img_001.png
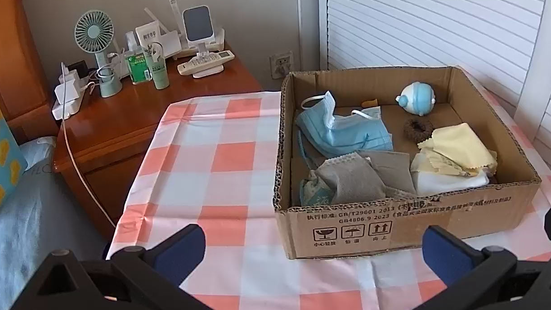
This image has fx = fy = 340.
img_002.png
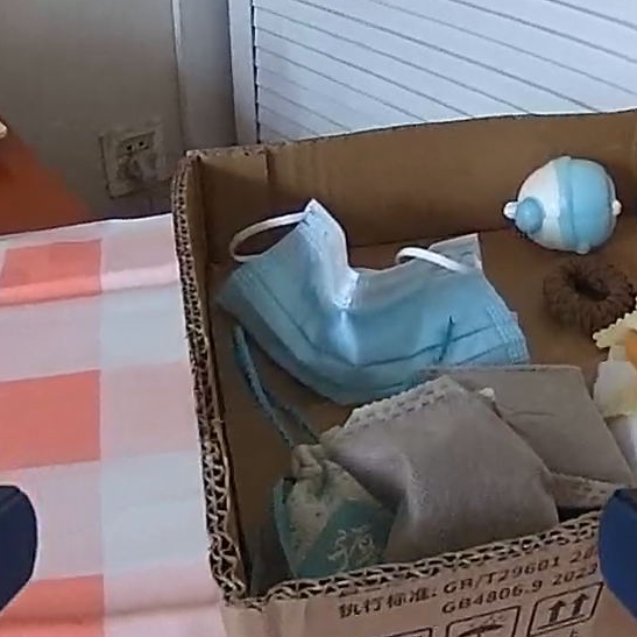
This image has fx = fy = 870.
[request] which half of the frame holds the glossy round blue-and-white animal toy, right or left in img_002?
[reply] Right.
